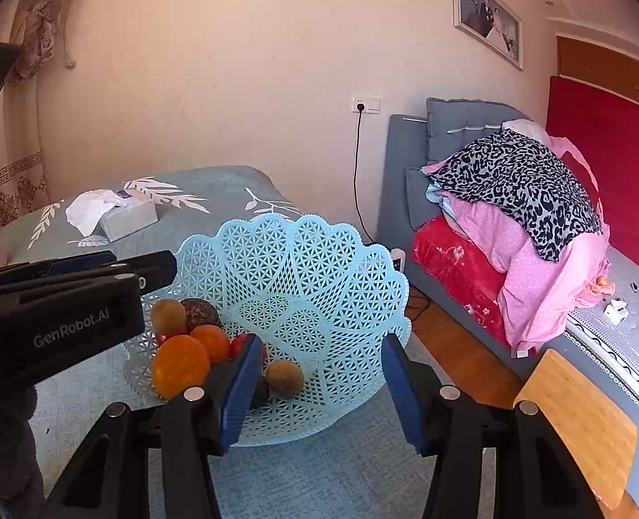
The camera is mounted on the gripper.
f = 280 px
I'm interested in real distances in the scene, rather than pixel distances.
Can you measure the spot at pixel x=419, y=288 to the spot at pixel x=395, y=446? A rough figure will do. Tell me briefly. Straight line: 1.4 meters.
Can you measure the spot at pixel x=509, y=111 to the spot at pixel x=285, y=144? A rough figure will do. Tell me briefly. Straight line: 1.7 meters.
Can you measure the spot at pixel x=200, y=116 to the spot at pixel x=430, y=140? A rough figure will do. Tell me briefly. Straight line: 1.2 meters.
